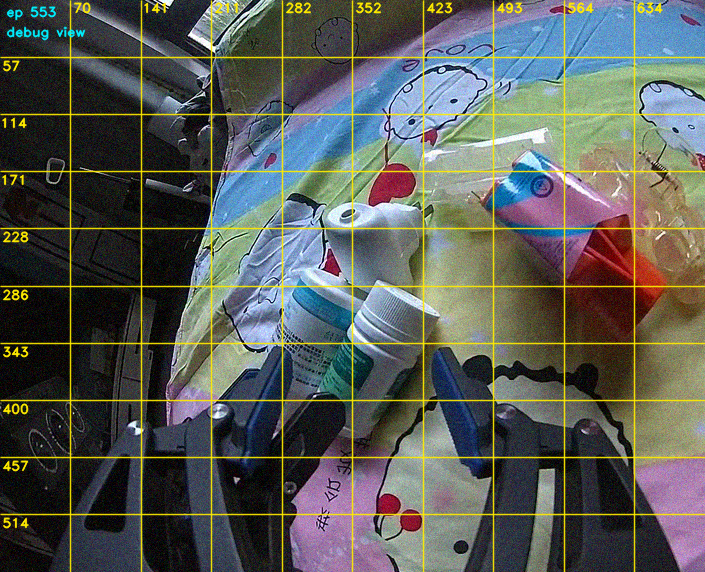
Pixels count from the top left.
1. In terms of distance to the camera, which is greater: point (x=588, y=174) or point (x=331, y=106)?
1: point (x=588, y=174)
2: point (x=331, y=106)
2: point (x=331, y=106)
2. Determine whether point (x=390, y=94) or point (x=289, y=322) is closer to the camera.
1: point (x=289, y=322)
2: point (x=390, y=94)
1: point (x=289, y=322)
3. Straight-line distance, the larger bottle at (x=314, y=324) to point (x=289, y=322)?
1.8cm.
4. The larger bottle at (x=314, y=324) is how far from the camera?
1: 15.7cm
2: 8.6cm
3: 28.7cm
1: 15.7cm
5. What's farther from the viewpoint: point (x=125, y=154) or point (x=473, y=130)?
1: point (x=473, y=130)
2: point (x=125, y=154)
2: point (x=125, y=154)
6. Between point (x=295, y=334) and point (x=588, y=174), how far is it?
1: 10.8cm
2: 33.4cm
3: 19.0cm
3: 19.0cm
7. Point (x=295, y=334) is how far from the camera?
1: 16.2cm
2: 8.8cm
1: 16.2cm
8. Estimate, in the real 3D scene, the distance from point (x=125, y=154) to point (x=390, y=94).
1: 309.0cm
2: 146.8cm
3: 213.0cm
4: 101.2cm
2: 146.8cm
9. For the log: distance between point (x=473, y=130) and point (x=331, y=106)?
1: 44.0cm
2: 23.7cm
2: 23.7cm
